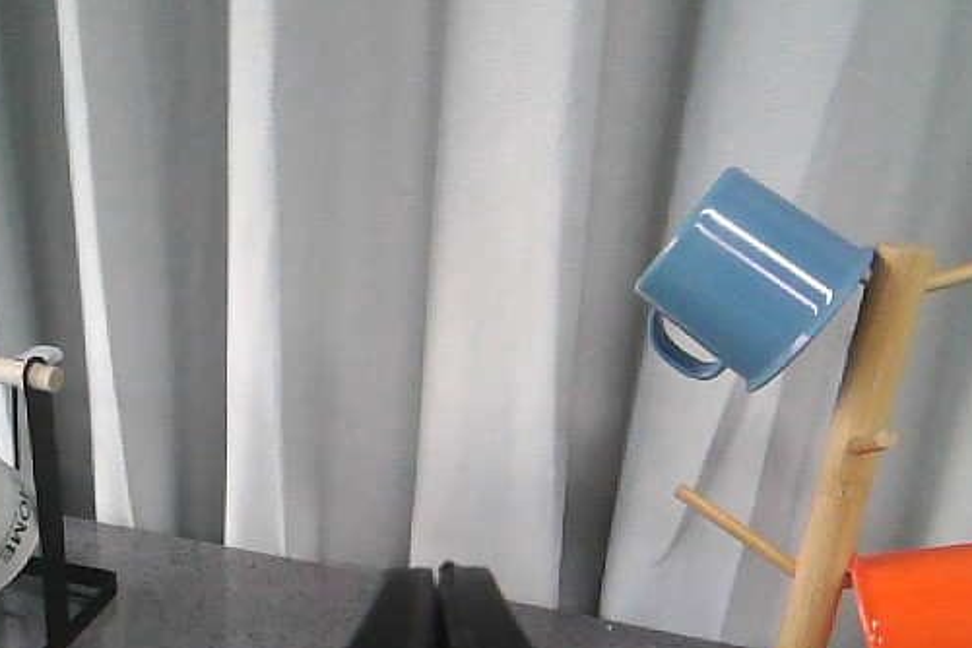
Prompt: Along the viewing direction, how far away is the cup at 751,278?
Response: Approximately 0.372 m

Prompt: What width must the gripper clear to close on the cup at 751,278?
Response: Approximately 0.066 m

